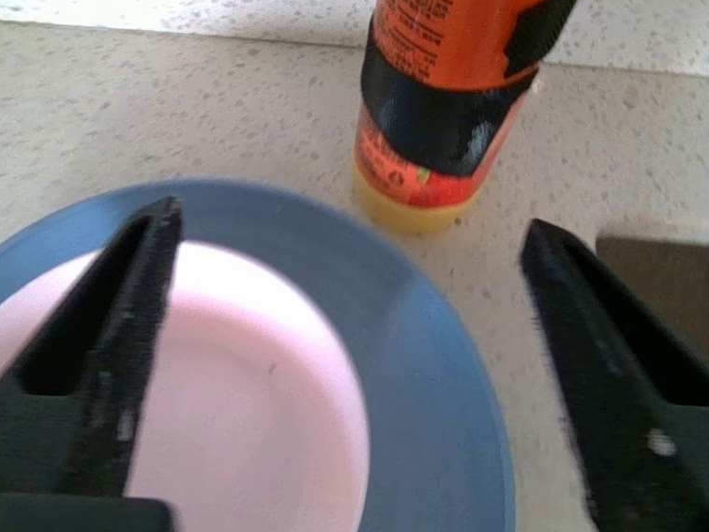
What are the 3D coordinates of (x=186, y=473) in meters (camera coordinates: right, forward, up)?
(-0.055, 0.195, -0.067)

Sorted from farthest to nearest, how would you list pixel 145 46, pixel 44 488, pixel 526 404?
pixel 145 46 → pixel 526 404 → pixel 44 488

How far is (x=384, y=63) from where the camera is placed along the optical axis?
0.664ft

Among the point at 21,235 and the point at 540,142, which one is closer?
the point at 21,235

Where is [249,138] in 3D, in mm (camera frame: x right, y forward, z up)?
(-49, 278, 59)

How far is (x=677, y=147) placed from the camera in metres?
0.30

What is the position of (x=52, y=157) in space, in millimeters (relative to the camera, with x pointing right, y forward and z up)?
(-136, 260, 49)

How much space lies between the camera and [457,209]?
251 mm

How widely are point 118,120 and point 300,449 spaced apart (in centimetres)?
17.7

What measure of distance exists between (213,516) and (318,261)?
96 mm

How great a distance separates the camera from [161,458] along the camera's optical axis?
195 mm

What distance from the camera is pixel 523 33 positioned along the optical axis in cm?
17.8

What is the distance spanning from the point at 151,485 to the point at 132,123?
166mm

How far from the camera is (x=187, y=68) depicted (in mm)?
297

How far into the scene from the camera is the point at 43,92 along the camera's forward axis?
28.0cm

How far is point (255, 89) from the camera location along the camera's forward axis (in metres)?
0.29

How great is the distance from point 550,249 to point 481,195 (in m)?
0.17

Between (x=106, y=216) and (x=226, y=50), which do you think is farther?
(x=226, y=50)

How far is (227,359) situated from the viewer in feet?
0.69

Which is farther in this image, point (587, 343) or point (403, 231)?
point (403, 231)

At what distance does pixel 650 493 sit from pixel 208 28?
296 millimetres

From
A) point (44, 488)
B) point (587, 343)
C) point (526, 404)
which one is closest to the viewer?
point (44, 488)

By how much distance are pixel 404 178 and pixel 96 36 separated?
0.19 metres
